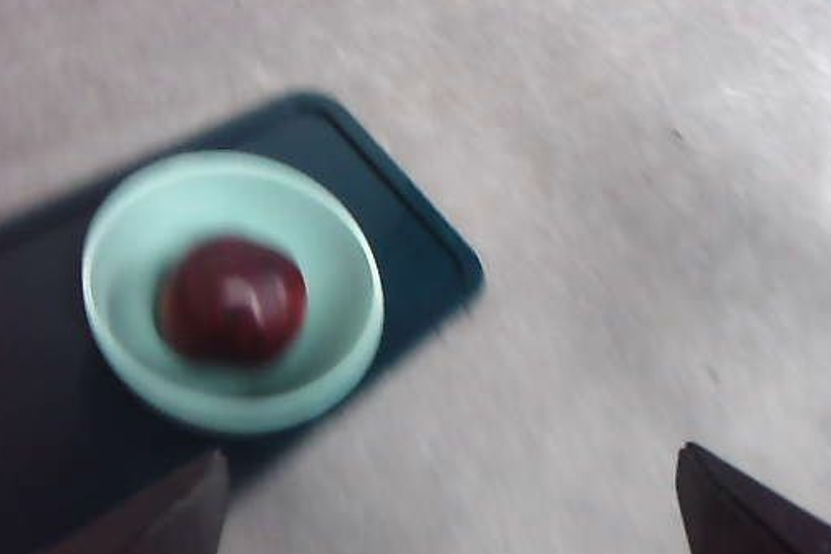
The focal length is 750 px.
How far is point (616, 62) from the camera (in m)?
0.597
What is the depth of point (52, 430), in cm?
31.6
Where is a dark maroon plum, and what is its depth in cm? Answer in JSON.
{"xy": [234, 296], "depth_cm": 32.0}
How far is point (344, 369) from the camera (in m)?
0.326
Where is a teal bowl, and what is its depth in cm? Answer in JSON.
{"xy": [183, 199], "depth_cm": 34.2}
